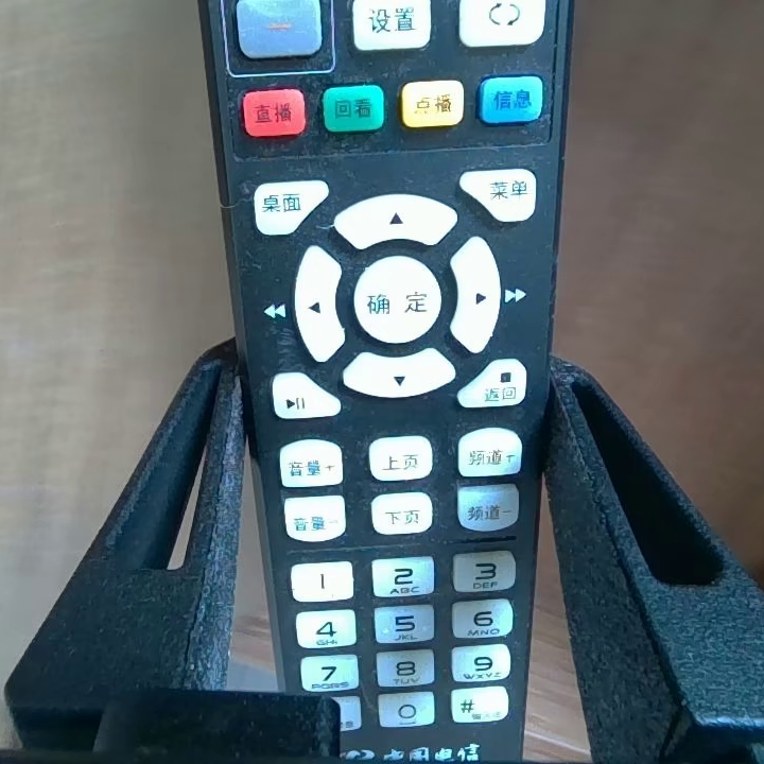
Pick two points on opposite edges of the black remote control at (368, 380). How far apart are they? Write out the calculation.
Physical size: about 4.5 cm
Edge pixels: (246, 380), (545, 380)
Size in the image = 545 - 246 = 299 px
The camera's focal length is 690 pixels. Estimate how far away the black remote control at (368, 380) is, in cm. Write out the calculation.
Distance from the camera = focal length * physical size / size in the image = 690 * 4.5 / 299 = 10.4 cm
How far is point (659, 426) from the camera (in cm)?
24.4
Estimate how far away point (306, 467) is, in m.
0.107
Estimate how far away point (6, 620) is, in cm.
18.4
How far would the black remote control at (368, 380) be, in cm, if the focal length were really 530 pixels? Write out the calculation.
Distance from the camera = focal length * physical size / size in the image = 530 * 4.5 / 299 = 8.0 cm
